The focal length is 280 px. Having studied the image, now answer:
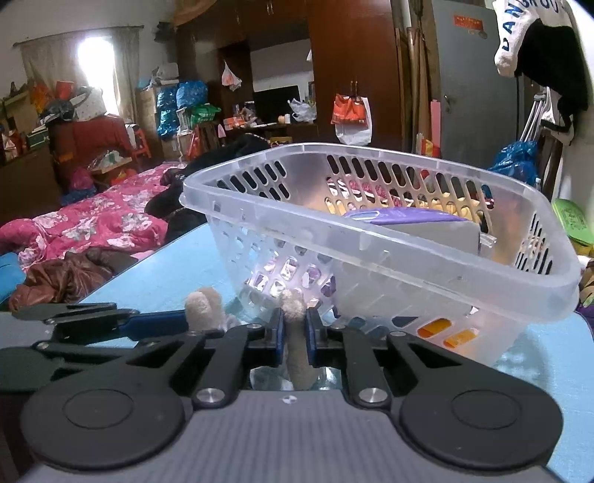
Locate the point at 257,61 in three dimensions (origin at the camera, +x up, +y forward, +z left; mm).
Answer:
(2269, 2813, 451)

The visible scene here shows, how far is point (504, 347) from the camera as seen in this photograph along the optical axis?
0.11m

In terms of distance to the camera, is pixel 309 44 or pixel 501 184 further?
pixel 309 44

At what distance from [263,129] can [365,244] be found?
9.624 ft

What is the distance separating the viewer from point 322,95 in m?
2.23

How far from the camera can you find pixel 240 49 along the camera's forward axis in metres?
2.64

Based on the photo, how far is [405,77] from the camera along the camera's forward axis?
6.275ft

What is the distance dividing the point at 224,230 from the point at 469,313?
0.17 meters

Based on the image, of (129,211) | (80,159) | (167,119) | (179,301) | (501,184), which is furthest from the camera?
(167,119)

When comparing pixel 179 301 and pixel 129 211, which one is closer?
pixel 179 301

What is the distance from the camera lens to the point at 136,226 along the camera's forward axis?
1.04 meters

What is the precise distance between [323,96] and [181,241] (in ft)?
7.61

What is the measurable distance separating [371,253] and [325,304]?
0.07 m

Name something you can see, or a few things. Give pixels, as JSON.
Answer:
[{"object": "clear basket", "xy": [371, 237]}, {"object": "purple-lidded box", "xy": [415, 226]}]

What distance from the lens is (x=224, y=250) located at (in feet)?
0.74

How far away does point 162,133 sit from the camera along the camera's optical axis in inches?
110.54

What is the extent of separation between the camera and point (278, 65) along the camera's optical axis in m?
2.72

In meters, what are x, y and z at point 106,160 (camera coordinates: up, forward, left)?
(0.872, 2.199, 1.870)
